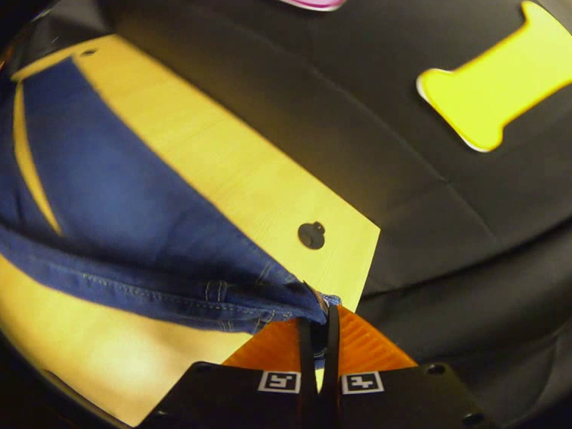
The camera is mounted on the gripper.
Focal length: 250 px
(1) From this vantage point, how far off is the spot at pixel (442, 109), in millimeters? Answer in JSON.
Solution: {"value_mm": 233}
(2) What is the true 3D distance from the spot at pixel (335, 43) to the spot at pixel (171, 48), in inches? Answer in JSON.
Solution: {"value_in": 13.3}
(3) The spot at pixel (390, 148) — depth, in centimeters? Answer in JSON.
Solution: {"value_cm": 32.9}
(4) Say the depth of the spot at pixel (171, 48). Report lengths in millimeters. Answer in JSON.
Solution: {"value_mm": 329}
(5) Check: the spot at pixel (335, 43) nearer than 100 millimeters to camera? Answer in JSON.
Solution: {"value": false}
